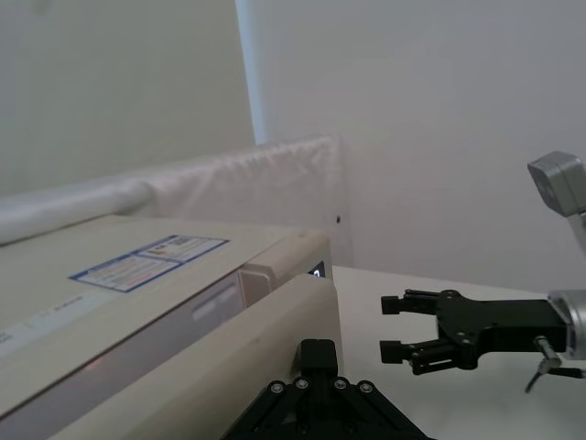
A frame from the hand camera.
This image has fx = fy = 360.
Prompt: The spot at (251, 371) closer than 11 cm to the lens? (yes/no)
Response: no

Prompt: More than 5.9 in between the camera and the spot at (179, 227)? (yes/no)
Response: yes

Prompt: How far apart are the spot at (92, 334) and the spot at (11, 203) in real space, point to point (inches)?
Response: roughly 10.6 in

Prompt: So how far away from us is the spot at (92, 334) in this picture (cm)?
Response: Its depth is about 16.4 cm.

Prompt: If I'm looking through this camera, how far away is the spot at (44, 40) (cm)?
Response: Close to 47.6 cm.

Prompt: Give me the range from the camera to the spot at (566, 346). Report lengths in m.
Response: Estimated at 0.293 m.

